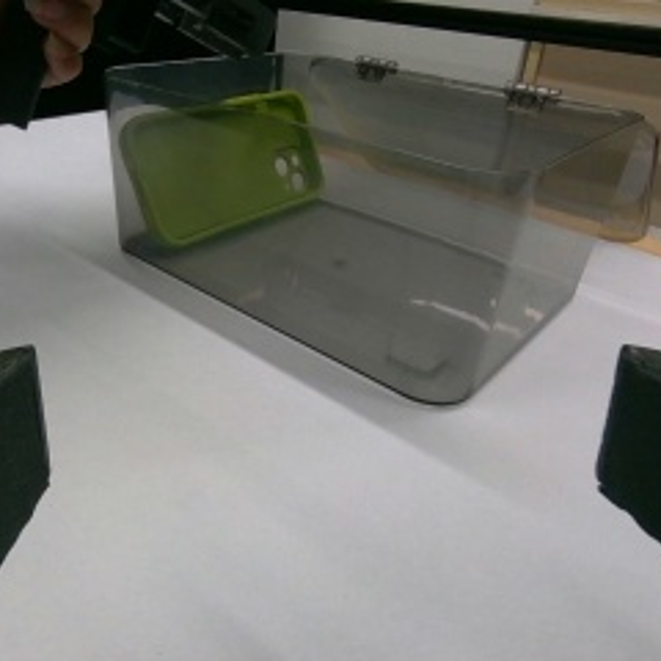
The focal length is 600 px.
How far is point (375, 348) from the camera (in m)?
0.25
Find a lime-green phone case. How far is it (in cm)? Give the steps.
Location: (227, 169)
Opposite edges: (205, 105), (239, 227)
Apparent size = √((239 − 205)² + (227 − 105)²) = 127 px
True size ≈ 5.5 cm
Distance = focal length × true size ÷ apparent size = 600 × 5.5 ÷ 127 = 26.0 cm
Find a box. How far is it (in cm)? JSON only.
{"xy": [400, 260], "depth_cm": 22.6}
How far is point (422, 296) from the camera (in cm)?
22.6
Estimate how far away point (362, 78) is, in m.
0.39
